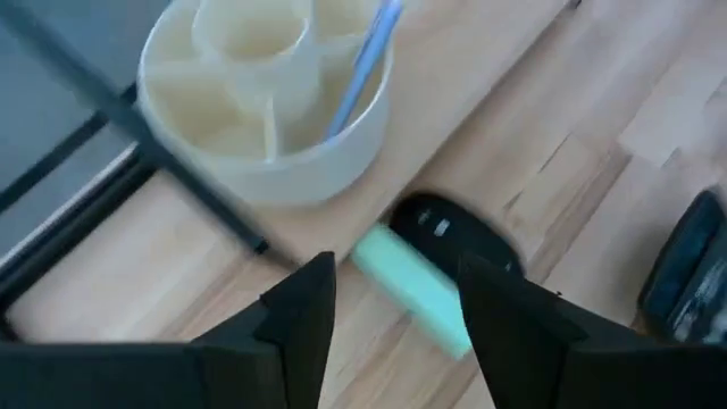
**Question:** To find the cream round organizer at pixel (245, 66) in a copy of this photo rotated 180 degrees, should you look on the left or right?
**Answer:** Right

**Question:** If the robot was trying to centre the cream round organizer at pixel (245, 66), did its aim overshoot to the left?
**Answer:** No

